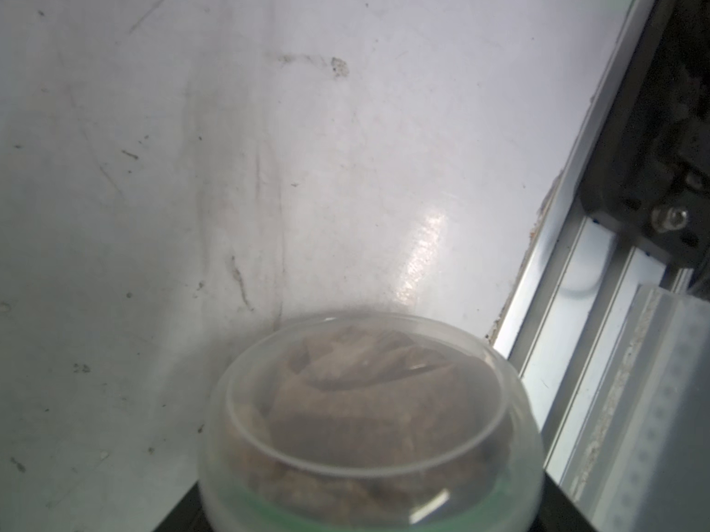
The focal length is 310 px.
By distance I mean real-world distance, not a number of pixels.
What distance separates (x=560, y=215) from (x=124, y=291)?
19.1 centimetres

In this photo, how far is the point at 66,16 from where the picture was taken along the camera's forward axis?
112 millimetres

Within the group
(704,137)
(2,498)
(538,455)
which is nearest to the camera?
(538,455)

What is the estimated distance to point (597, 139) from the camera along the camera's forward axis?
0.152 meters

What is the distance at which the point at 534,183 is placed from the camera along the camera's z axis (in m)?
0.146

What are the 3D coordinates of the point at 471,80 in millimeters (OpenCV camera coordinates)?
(51, -77, 139)

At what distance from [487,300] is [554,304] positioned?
0.121ft

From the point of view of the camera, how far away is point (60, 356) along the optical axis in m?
0.111

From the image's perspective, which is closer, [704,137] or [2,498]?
[2,498]

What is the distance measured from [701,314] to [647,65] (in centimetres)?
12.3

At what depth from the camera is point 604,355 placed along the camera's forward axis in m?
0.157

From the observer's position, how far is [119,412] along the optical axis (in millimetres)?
115

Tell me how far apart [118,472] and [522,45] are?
0.781 ft

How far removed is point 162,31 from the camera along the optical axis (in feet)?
0.385

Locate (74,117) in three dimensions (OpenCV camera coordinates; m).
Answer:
(-0.103, -0.051, 0.112)

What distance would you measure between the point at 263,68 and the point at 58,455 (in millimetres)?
157

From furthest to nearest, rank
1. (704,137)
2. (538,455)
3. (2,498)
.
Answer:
(704,137)
(2,498)
(538,455)

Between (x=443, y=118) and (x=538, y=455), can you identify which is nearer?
(x=538, y=455)

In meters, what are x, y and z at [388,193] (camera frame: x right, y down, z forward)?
(0.014, -0.029, 0.133)

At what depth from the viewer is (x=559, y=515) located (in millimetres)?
72

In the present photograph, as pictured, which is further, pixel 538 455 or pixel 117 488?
pixel 117 488

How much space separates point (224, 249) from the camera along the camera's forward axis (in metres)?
0.121

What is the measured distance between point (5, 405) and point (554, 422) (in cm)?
22.8
